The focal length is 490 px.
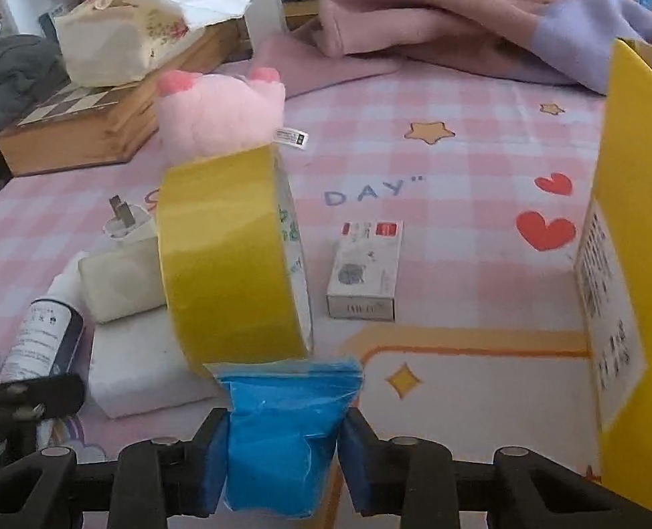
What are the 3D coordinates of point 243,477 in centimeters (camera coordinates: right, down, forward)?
(-2.1, 5.6, 12.3)

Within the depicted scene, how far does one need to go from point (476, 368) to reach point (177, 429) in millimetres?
128

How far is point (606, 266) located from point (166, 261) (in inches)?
6.52

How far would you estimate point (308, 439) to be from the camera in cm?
12.8

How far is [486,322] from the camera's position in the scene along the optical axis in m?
0.216

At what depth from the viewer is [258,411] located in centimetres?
13.1

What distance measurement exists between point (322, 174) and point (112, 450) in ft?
0.692

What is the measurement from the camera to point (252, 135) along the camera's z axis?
29.7cm

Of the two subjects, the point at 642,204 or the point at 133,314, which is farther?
the point at 133,314

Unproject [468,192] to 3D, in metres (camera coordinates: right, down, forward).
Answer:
(0.085, -0.044, 0.288)

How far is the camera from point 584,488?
0.071 meters

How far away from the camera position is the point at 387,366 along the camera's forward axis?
0.206m

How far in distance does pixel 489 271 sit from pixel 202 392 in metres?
0.146

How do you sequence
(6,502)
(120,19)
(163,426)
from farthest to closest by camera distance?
1. (120,19)
2. (163,426)
3. (6,502)

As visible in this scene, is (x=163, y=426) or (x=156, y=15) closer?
(x=163, y=426)

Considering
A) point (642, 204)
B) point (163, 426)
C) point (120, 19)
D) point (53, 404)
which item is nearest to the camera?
point (642, 204)

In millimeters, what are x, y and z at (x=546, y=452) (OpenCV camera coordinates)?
(84, 69, 166)

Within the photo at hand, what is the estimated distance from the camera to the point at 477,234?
259 millimetres

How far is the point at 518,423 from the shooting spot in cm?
17.7

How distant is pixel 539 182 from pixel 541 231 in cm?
4.9

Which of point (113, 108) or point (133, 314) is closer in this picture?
point (133, 314)

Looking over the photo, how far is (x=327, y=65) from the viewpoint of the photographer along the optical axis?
1.357 feet

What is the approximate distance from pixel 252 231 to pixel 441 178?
17.5 centimetres
